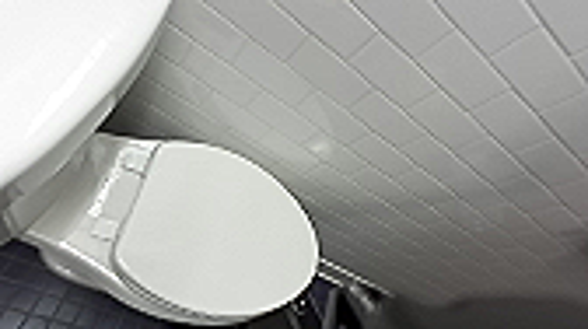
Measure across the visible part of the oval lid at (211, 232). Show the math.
Physical size ~ 41.0 cm
Opposite edges: (139, 201), (309, 275)
Apparent size = sqrt((309 - 139)**2 + (275 - 201)**2) = 185 px
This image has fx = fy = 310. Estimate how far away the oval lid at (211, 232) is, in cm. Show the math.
Distance from the camera = focal length * physical size / apparent size = 310 * 41.0 / 185 = 68.7 cm
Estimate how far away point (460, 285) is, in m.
1.188
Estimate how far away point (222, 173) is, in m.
0.730
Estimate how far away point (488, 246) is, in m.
0.930
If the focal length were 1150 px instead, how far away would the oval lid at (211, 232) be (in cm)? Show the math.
Distance from the camera = focal length * physical size / apparent size = 1150 * 41.0 / 185 = 254.9 cm
